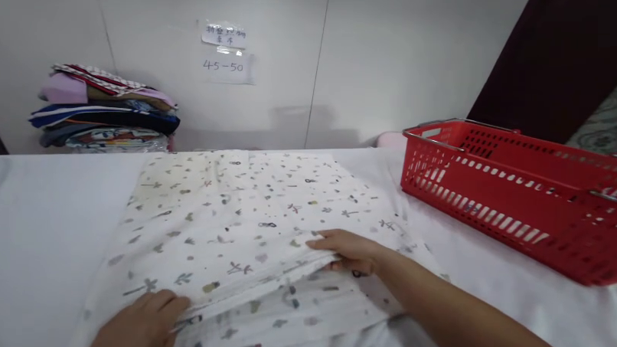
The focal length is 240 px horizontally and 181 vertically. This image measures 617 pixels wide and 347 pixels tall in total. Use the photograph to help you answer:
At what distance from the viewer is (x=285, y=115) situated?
1.418 m

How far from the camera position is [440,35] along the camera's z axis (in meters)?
1.383

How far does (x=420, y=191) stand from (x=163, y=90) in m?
1.225

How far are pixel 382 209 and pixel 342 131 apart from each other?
113.6 centimetres

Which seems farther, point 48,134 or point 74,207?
point 48,134

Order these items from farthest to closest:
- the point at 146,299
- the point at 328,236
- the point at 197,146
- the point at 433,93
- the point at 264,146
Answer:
the point at 433,93
the point at 264,146
the point at 197,146
the point at 328,236
the point at 146,299

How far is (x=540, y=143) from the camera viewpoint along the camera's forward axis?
0.689 m

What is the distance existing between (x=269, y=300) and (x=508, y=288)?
1.374 ft

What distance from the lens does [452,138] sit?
801mm

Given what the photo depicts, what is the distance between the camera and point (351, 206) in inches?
25.43

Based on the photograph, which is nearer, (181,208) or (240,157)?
(181,208)

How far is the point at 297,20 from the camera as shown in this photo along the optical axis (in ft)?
3.423

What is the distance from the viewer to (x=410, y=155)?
65.5 cm

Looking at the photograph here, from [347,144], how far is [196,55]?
120.7 cm

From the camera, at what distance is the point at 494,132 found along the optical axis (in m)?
0.756

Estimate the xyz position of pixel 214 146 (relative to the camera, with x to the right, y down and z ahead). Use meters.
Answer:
(-0.559, -0.212, 1.344)

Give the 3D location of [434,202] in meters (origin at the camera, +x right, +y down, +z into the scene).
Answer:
(0.324, 0.093, 0.689)

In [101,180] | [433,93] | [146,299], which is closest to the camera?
[146,299]

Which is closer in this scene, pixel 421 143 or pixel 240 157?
pixel 421 143

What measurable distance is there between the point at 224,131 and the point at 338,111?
761 millimetres

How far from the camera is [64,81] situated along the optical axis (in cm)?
69.3

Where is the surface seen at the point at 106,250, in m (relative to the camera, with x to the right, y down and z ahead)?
(-0.330, 0.165, 0.395)

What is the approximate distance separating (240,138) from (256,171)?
0.781 m
